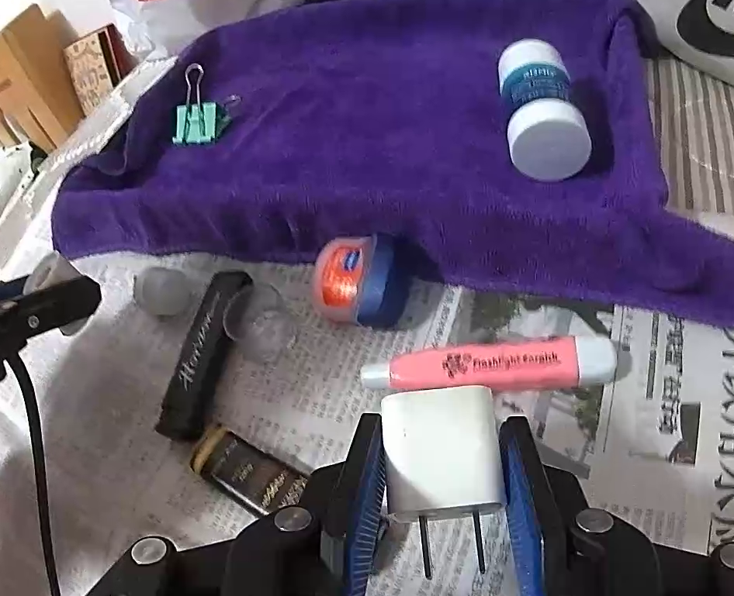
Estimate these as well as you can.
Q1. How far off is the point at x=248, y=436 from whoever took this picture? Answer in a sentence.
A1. In camera coordinates, the point at x=248, y=436 has a depth of 17.8 cm.

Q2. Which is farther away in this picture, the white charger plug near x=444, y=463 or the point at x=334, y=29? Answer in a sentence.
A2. Given the white charger plug near x=444, y=463 and the point at x=334, y=29, the farther one from the lens is the point at x=334, y=29.

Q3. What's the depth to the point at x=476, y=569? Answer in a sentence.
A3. The distance from the camera to the point at x=476, y=569 is 12.7 cm.

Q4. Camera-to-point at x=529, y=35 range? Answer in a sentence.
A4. The image puts the point at x=529, y=35 at a depth of 26.6 cm.

